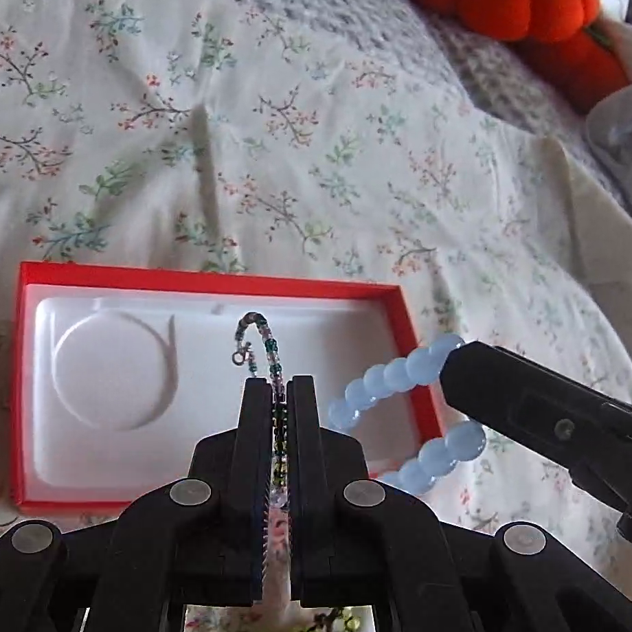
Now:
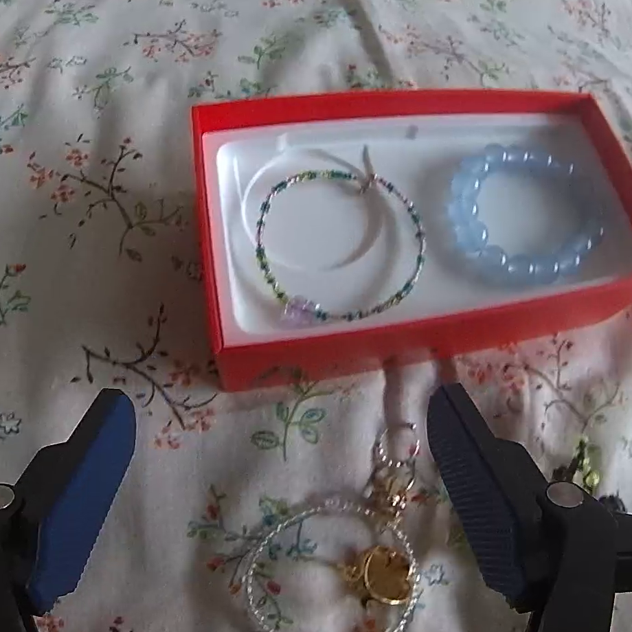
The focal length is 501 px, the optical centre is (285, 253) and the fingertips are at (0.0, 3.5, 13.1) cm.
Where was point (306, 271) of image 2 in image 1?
[103, 430]
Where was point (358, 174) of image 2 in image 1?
[161, 343]
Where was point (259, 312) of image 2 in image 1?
[58, 462]
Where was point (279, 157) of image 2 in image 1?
[93, 316]
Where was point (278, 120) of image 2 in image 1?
[97, 283]
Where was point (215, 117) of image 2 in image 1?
[41, 273]
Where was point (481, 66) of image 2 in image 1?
[307, 230]
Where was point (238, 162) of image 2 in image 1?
[55, 317]
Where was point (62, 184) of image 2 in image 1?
out of view
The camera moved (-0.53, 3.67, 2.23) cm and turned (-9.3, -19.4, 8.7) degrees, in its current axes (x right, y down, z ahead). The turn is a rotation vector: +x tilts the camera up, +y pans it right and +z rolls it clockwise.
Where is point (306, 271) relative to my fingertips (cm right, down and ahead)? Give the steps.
Match in image 1: (103, 430)
Lens distortion: too large to triangulate
Depth ≈ 17.3 cm
Right of the camera = (x - centre x) · depth / focal length = (306 - 285) · 17.3 / 501 = 0.7 cm
Down from the camera = (y - centre y) · depth / focal length = (271 - 253) · 17.3 / 501 = 0.6 cm
Offset = (right, down, depth) - fingertips = (0.7, 0.6, 17.3) - (0.0, 3.5, 13.1) = (0.7, -2.9, 4.2) cm
Would the fingertips close on that exact spot? no
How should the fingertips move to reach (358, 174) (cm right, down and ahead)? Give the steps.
Match in image 1: (161, 343)
Lens distortion: small
With the camera's turn undone = (161, 343) rotated by (9.3, 19.4, -8.7) degrees = (342, 264)
Shift in y = 264 - 174 = 90 px
Pixels from centre = 264 - 253 = 11 px
Depth = (focal length · move down - pixels from centre · move ahead) / shift = (501 · 3.67 - 11 · 2.23) / 90 = (1838.67 - 24.53) / 90 = 1814.14 / 90 = 20.2 cm
Right of the camera = (x - centre x) · depth / focal length = (358 - 285) · 20.2 / 501 = 2.9 cm
Down from the camera = (y - centre y) · depth / focal length = (174 - 253) · 20.2 / 501 = -3.2 cm
Offset = (right, down, depth) - fingertips = (2.9, -3.2, 20.2) - (0.0, 3.5, 13.1) = (2.9, -6.7, 7.1) cm
Would the fingertips close on that exact spot? no
